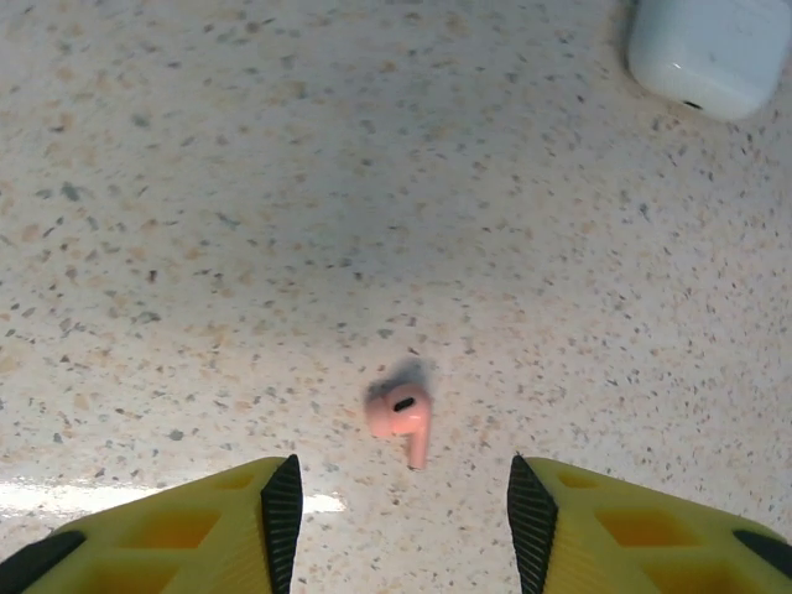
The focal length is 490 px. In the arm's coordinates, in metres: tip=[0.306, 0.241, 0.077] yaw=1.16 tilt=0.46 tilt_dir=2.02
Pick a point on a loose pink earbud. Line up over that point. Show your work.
Loose pink earbud: pixel (400, 417)
Where the gripper would land: (338, 386)
Error right in the picture ≈ 0.017 m
Error up in the picture ≈ -0.008 m
Picture right, in the arm's axes = (cos(yaw), sin(yaw)) = (cos(1.16), sin(1.16)) = (0.399, 0.917)
Picture up, in the arm's axes = (-sin(yaw), cos(yaw)) = (-0.917, 0.399)
Move = error right × picture right + error up × picture up = 0.017 × (0.399, 0.917) + (-0.008) × (-0.917, 0.399) = (0.014, 0.012) m
Goal = tip + move = (0.306, 0.241) + (0.014, 0.012) = (0.320, 0.253) m
Length of the move = √(0.014² + 0.012²) = 0.018 m
Already lined up (within 0.02 m)? 0.018 < 0.02, so yes
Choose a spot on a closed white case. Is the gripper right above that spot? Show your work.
Closed white case: pixel (708, 52)
Where the gripper would land: (338, 386)
Error right in the picture ≈ 0.121 m
Error up in the picture ≈ 0.108 m
Picture right, in the arm's axes = (cos(yaw), sin(yaw)) = (cos(1.16), sin(1.16)) = (0.399, 0.917)
Picture up, in the arm's axes = (-sin(yaw), cos(yaw)) = (-0.917, 0.399)
Move = error right × picture right + error up × picture up = 0.121 × (0.399, 0.917) + 0.108 × (-0.917, 0.399) = (-0.051, 0.154) m
Goal = tip + move = (0.306, 0.241) + (-0.051, 0.154) = (0.255, 0.395) m
Length of the move = √((-0.051)² + 0.154²) = 0.162 m
Lined up (within 0.02 m)? 0.162 ≥ 0.02, so no
